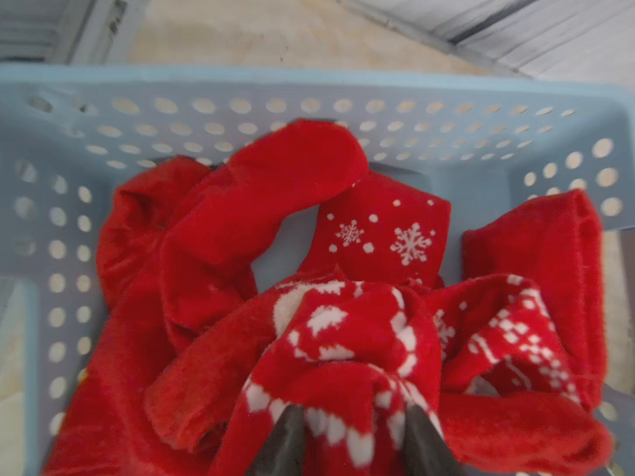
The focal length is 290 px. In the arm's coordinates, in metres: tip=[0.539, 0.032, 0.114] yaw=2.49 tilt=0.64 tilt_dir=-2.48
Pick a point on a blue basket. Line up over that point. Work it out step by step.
Blue basket: pixel (324, 90)
Going straight down, the gripper lands at: (345, 413)
Error right in the image ≈ -0.006 m
Error up in the image ≈ 0.116 m
Image right, in the arm's axes = (cos(yaw), sin(yaw)) = (cos(2.49), sin(2.49)) = (-0.795, 0.606)
Image up, in the arm's axes = (-sin(yaw), cos(yaw)) = (-0.606, -0.795)
Move = error right × image right + error up × image up = -0.006 × (-0.795, 0.606) + 0.116 × (-0.606, -0.795) = (-0.066, -0.096) m
New position = tip + move = (0.539, 0.032) + (-0.066, -0.096) = (0.473, -0.064) m
Length of the move = √((-0.066)² + (-0.096)²) = 0.116 m
Lined up already (within 0.02 m)? 0.116 ≥ 0.02, so no
